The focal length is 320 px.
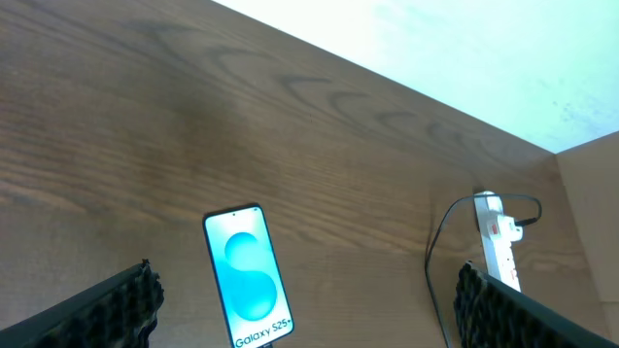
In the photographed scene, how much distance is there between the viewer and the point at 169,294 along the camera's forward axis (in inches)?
13.10

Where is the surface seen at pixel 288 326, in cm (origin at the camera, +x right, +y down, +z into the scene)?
(-2.5, 18.0, 37.3)

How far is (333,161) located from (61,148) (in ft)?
1.131

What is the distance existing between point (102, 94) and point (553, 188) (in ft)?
3.418

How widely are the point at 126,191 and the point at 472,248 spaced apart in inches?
23.10

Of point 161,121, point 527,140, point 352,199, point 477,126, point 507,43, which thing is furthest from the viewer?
point 527,140

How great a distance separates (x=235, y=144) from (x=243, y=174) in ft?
0.142

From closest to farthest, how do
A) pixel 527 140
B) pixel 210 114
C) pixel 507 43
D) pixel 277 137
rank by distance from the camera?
1. pixel 210 114
2. pixel 277 137
3. pixel 507 43
4. pixel 527 140

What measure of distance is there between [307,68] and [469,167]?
417 mm

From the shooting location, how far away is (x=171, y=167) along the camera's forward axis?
377 millimetres

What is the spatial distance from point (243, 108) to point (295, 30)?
0.619 ft

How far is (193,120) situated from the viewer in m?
0.411

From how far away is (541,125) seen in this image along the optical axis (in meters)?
0.801

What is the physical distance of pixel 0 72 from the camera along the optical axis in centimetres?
32.5

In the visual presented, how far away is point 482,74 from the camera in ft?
2.071

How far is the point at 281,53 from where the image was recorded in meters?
0.524

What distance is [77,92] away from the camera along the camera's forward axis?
1.159ft

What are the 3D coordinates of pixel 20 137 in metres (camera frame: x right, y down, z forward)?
(-0.290, -0.037, 0.315)

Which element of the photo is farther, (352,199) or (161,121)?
(352,199)

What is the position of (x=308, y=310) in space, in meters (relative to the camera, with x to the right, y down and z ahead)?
(-0.001, 0.174, 0.400)

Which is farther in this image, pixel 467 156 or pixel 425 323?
pixel 467 156

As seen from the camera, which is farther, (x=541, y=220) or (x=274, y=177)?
(x=541, y=220)

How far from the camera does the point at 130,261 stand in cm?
32.5
